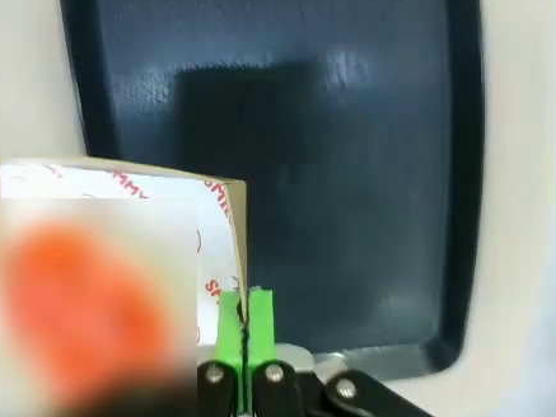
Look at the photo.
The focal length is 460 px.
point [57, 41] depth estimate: 311 millimeters
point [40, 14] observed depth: 302 millimeters
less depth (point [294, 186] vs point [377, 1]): Point [377, 1]
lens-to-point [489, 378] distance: 421 millimeters
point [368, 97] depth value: 319 millimeters
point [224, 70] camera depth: 314 millimeters
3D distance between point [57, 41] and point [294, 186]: 215 millimeters
